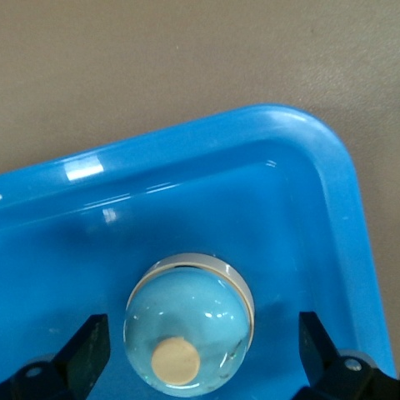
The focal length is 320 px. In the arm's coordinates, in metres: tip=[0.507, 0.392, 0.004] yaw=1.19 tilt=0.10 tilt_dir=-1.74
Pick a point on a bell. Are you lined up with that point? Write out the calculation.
Bell: pixel (188, 330)
Going straight down, the gripper lands at: (203, 318)
Error right in the image ≈ -0.002 m
Error up in the image ≈ 0.011 m (as if seen from straight overhead; perspective puts the point's pixel below the landing spot)
Image right, in the arm's axes = (cos(yaw), sin(yaw)) = (cos(1.19), sin(1.19)) = (0.372, 0.928)
Image up, in the arm's axes = (-sin(yaw), cos(yaw)) = (-0.928, 0.372)
Move = error right × image right + error up × image up = -0.002 × (0.372, 0.928) + 0.011 × (-0.928, 0.372) = (-0.011, 0.002) m
Goal = tip + move = (0.507, 0.392) + (-0.011, 0.002) = (0.496, 0.394) m
Distance to move = √((-0.011)² + 0.002²) = 0.011 m
Lined up (within 0.02 m)? 0.011 < 0.02, so yes
